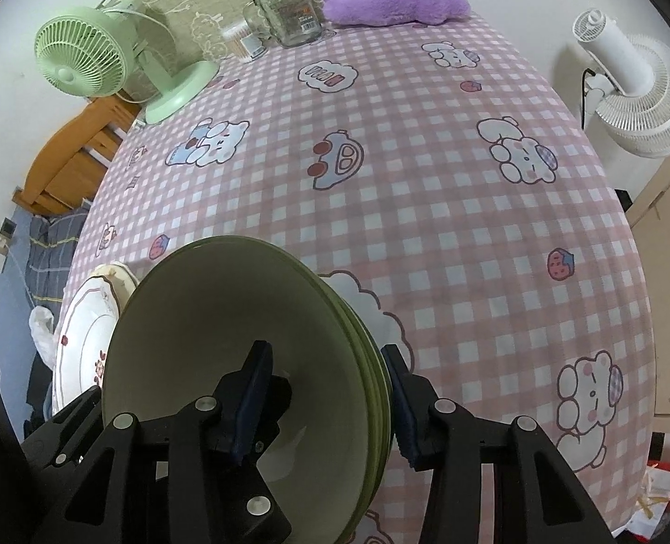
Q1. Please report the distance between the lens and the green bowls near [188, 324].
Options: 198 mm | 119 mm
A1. 119 mm

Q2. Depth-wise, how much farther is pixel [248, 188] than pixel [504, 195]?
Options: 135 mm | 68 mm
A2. 68 mm

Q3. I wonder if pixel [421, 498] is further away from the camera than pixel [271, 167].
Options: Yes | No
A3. No

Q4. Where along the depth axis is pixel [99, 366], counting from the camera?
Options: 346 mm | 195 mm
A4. 195 mm

